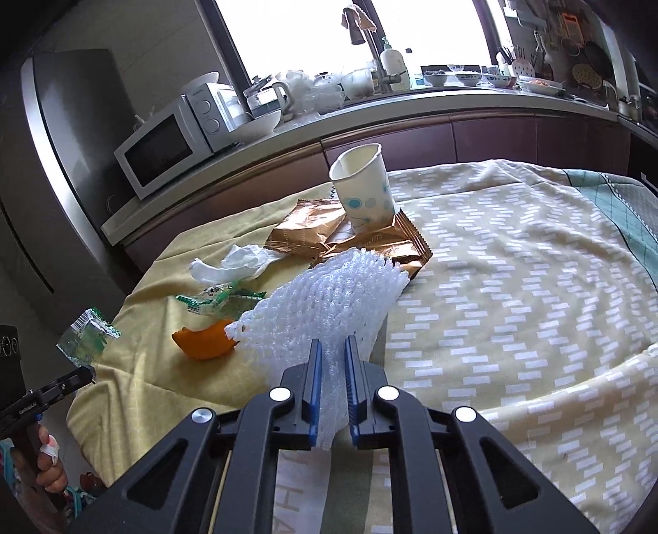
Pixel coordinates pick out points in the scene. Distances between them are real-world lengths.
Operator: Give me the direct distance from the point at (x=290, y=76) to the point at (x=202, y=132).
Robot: 0.473 m
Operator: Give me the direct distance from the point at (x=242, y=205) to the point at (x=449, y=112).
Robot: 0.581 m
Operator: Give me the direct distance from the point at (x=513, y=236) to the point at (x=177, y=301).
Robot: 0.370 m
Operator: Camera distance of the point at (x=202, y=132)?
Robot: 0.616 m
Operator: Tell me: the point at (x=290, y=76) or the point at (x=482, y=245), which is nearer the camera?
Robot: the point at (x=482, y=245)
